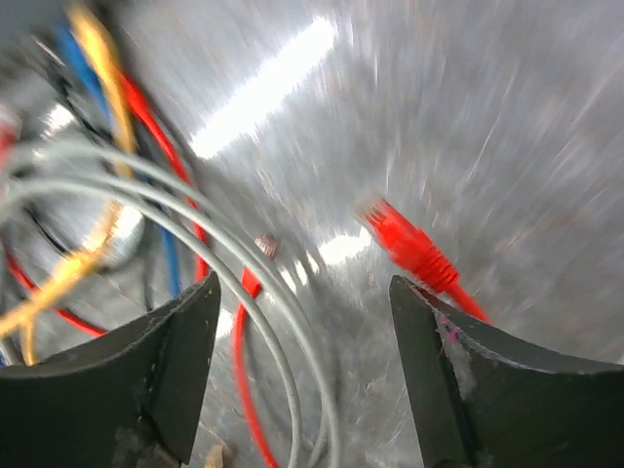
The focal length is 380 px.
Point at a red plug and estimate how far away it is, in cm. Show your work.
Position in the image: (412, 251)
Endpoints: (415, 276), (442, 253)
Apparent size = √((442 - 415)² + (276 - 253)²) = 35 px
Actual size ≈ 1.8 cm
Depth = focal length × actual size / apparent size = 380 × 1.8 / 35 = 19.5 cm
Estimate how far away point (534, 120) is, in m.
0.17
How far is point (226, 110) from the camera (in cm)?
21.9
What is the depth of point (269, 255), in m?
0.23
